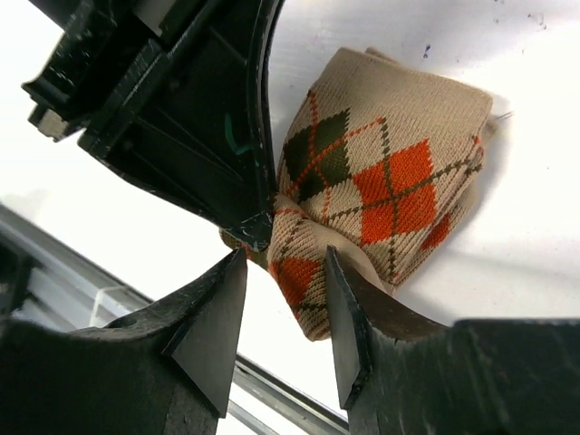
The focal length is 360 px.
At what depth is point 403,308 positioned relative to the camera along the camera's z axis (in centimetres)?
8.8

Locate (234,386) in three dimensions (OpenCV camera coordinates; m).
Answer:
(-0.036, 0.098, 0.202)

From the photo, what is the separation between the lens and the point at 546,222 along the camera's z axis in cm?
13.8

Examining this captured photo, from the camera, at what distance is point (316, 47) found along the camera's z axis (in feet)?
0.639

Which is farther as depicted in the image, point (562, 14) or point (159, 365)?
point (562, 14)

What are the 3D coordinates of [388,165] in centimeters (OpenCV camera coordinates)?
(3.6, -2.0, 14.3)

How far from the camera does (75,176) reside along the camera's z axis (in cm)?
30.0

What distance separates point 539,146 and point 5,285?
0.408m

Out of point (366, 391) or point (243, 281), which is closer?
point (366, 391)

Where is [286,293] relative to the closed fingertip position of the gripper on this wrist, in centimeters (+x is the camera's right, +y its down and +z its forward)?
(0.1, 1.5, 0.7)

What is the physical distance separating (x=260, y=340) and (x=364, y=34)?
0.564 ft

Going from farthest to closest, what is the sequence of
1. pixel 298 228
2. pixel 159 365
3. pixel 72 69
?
pixel 298 228, pixel 72 69, pixel 159 365

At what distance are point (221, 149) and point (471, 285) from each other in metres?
0.117

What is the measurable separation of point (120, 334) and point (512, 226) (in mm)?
144

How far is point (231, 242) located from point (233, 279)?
2.02 inches

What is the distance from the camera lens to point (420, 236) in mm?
142

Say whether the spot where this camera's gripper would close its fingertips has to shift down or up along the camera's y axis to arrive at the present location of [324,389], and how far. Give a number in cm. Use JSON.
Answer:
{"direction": "down", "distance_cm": 6.8}

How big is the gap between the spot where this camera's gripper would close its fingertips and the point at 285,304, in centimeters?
5.2

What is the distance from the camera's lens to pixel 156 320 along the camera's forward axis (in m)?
0.079

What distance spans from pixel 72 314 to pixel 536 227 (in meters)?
0.319

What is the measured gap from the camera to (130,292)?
0.254 metres

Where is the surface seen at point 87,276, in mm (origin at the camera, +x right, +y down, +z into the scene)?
(-165, 48, 278)

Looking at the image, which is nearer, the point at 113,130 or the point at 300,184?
the point at 113,130

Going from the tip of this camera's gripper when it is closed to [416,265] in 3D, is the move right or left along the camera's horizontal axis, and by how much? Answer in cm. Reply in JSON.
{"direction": "right", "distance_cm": 5.7}

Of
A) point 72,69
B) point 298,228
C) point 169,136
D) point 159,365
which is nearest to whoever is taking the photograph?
point 159,365

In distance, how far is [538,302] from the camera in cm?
13.7

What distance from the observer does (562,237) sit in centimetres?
13.5
